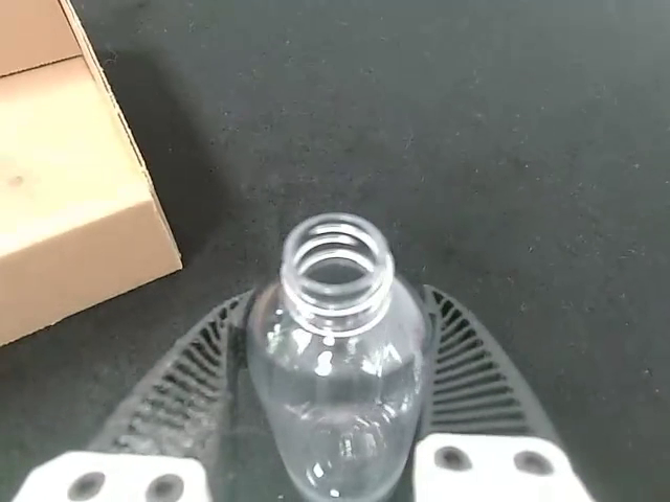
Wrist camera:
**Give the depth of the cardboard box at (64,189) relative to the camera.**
21.4 centimetres

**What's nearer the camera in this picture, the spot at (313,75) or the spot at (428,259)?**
The spot at (428,259)

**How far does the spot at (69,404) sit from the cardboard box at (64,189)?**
9.6 centimetres

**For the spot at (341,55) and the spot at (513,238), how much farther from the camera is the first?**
5.8 centimetres

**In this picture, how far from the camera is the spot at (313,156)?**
23.3 centimetres

